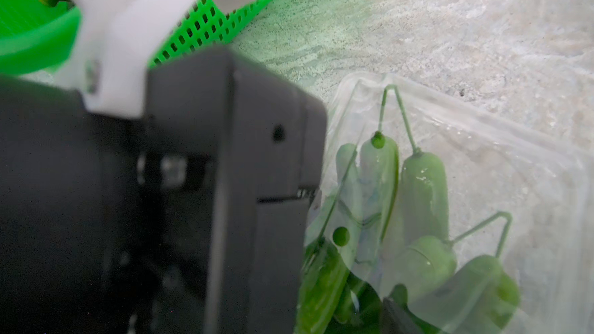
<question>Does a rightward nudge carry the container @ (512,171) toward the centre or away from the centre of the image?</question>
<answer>Away from the centre</answer>
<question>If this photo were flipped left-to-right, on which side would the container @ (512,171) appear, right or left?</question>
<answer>Left</answer>
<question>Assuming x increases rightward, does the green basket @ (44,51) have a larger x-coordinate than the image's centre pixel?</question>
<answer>No</answer>
